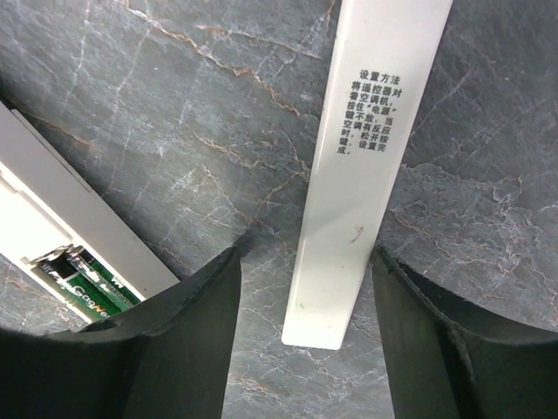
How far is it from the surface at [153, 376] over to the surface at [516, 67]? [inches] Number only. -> 4.8
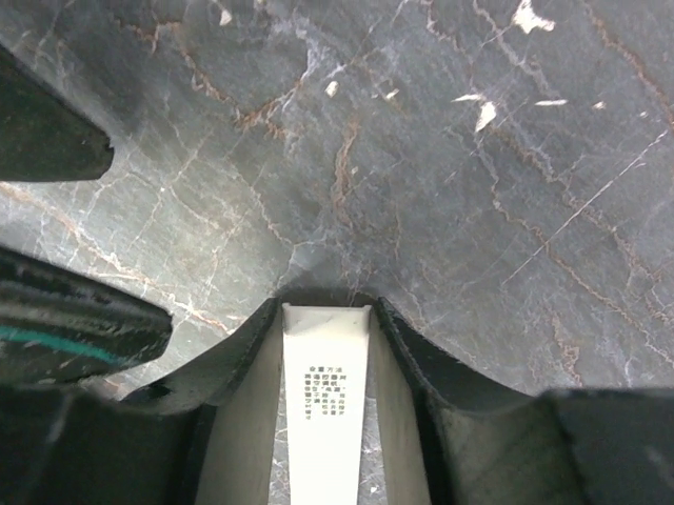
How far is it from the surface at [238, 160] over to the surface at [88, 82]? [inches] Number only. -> 1.7
